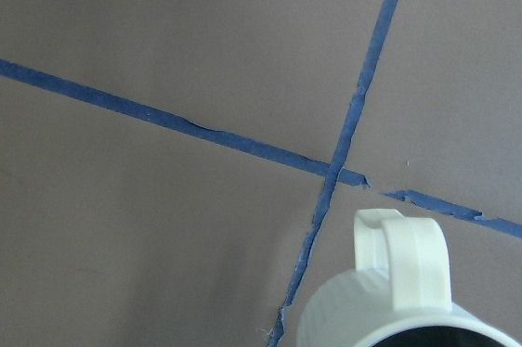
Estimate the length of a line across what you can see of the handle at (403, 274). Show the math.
Real span ≈ 4.2 cm
Edges: (403, 215), (403, 309)
Span in pixels = 309 - 215 = 94 px
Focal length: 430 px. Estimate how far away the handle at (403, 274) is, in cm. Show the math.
Depth = focal length * real span / span in pixels = 430 * 4.2 / 94 = 19.2 cm
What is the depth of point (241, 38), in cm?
28.7
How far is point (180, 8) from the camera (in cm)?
27.9
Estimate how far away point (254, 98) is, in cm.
29.3
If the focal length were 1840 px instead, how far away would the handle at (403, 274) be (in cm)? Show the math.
Depth = focal length * real span / span in pixels = 1840 * 4.2 / 94 = 82.2 cm
